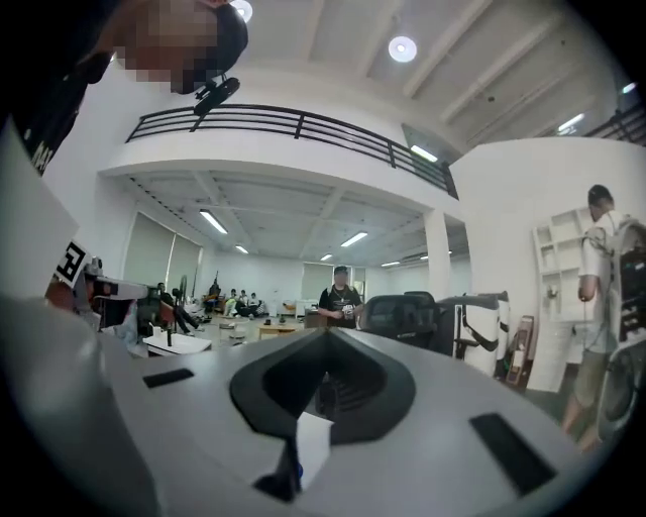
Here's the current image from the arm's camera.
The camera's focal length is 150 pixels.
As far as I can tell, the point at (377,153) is 2.10 m from the camera.
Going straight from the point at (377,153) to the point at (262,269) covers 5.62 m.
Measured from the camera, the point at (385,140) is 2.16 m away.
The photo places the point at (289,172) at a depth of 1.49 m.
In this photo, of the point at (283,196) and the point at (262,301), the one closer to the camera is the point at (283,196).
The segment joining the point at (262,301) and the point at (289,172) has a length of 5.46 m.
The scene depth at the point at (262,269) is 5.94 m.
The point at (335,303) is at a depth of 2.00 m.
